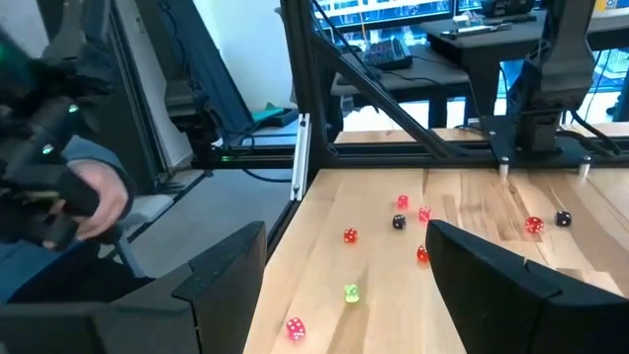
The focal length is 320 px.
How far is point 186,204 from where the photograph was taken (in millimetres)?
2189

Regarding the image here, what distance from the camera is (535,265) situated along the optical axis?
0.230 feet

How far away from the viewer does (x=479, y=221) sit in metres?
0.402

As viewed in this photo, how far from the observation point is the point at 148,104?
2382mm

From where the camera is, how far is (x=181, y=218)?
204.1 cm

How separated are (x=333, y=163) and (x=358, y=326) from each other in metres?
0.332

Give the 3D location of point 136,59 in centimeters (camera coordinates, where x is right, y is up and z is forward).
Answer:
(-124.7, 82.3, 224.8)

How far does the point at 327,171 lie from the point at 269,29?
112.21 inches

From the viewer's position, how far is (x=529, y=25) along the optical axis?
85.6cm

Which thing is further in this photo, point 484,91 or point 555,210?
point 484,91

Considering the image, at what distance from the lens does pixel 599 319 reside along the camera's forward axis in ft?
0.153

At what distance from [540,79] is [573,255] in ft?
0.767

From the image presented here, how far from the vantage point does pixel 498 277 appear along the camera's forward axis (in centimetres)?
6.8

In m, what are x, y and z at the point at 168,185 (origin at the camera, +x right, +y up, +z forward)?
(-1.136, -0.065, 2.503)

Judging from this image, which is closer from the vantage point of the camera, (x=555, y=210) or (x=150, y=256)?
(x=555, y=210)

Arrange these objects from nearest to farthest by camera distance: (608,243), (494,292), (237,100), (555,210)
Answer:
(494,292)
(608,243)
(555,210)
(237,100)

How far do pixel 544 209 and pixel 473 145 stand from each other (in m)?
0.176

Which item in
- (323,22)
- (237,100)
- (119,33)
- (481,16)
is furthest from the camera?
(237,100)

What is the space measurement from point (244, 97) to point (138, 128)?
1.309 metres

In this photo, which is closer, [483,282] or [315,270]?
[483,282]

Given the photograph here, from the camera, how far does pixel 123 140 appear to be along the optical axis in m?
2.283

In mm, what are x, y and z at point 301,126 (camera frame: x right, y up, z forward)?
(-23, 87, 550)

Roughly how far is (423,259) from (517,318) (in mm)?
311
